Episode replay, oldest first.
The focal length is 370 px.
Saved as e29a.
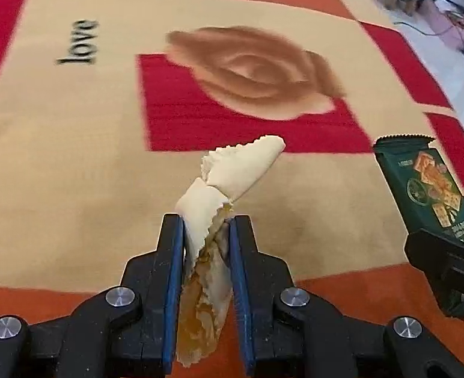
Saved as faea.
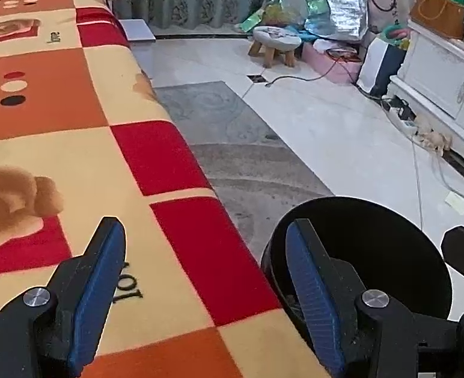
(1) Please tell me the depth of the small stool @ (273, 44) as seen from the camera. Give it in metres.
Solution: around 1.794m
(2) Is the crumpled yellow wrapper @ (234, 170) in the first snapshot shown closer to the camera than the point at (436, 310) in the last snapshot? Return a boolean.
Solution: true
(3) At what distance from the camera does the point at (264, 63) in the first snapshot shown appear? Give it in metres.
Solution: around 0.273m
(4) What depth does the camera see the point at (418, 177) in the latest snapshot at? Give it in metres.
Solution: around 1.330m
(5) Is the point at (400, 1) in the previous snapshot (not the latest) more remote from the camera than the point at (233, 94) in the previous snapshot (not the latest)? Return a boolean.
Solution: true
